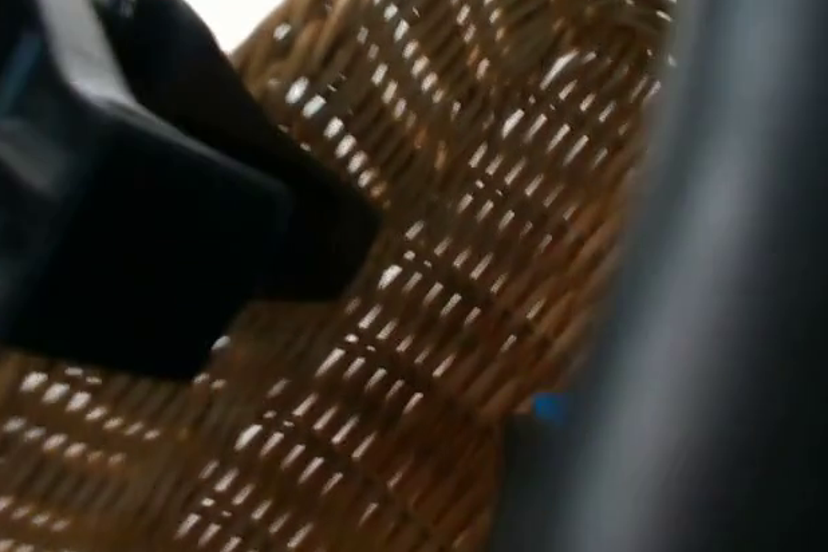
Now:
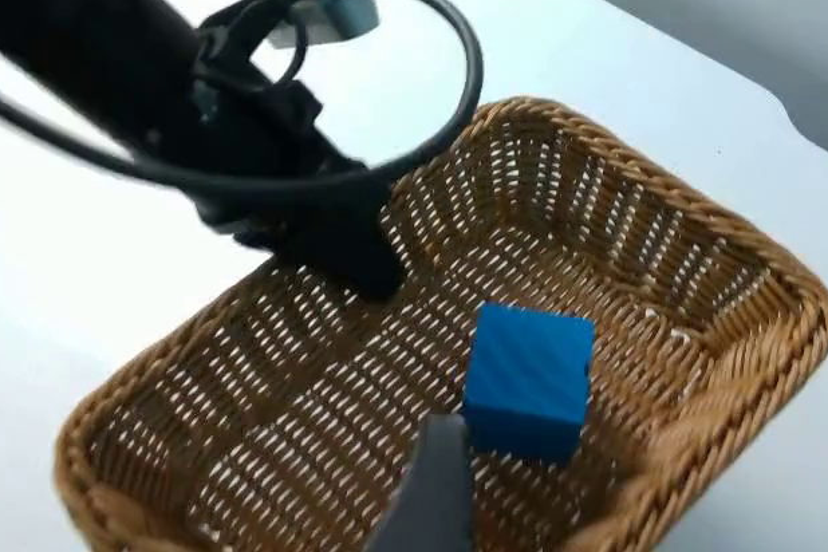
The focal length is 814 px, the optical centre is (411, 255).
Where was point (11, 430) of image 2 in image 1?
out of view
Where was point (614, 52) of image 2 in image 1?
out of view
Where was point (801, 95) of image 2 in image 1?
out of view
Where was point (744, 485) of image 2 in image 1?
out of view
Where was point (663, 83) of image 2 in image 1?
out of view
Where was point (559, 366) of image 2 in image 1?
out of view
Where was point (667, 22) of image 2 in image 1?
out of view
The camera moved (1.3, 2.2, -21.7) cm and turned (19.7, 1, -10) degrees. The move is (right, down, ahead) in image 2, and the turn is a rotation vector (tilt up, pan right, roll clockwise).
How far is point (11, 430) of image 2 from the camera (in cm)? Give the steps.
In image 1: out of view, so can't triangulate
Depth ≈ 47.9 cm
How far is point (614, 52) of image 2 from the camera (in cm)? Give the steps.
In image 1: out of view, so can't triangulate
Depth ≈ 71.4 cm
